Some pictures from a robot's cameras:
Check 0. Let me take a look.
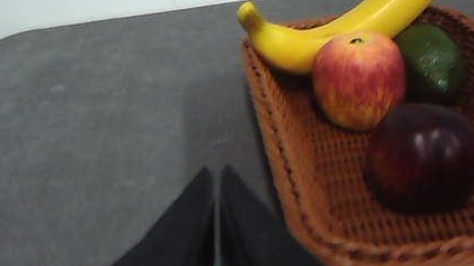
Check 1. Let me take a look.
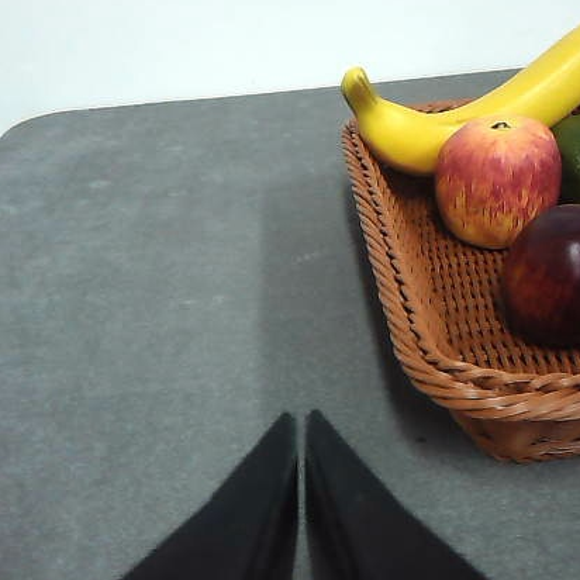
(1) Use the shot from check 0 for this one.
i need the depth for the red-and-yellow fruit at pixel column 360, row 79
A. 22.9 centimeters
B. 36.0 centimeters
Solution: B. 36.0 centimeters
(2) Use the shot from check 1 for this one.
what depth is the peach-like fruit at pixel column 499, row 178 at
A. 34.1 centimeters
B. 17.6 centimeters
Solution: A. 34.1 centimeters
